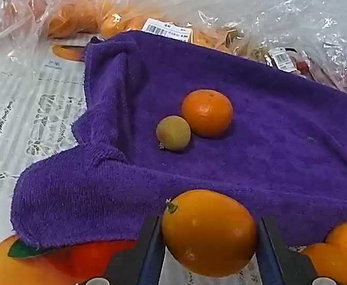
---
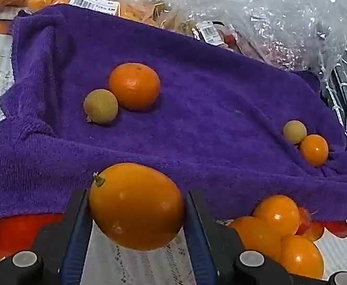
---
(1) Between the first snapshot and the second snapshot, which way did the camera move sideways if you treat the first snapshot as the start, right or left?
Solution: Right.
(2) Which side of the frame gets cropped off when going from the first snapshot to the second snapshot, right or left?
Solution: Left.
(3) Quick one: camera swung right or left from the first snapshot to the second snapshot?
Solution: Right.
